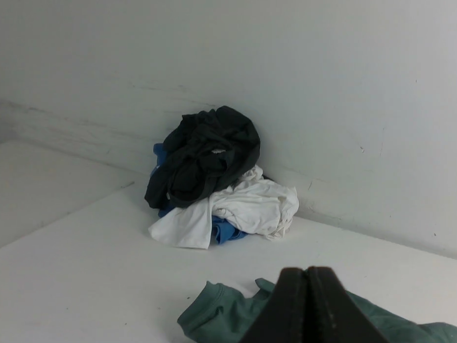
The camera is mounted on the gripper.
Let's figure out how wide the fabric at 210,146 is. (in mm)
256

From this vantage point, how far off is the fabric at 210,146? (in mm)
910

